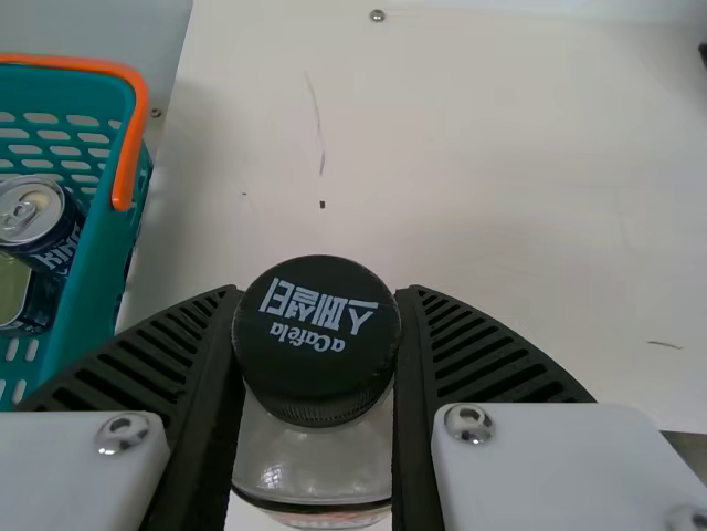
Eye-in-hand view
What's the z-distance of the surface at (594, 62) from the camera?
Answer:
approx. 39.8cm
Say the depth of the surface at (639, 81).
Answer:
approx. 39.1cm
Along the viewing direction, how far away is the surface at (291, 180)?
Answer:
approx. 32.8cm
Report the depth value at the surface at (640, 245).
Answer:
approx. 32.2cm
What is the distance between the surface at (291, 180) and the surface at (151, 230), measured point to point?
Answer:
approx. 10.6cm
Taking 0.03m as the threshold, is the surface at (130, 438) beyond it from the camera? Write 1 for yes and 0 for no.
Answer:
1
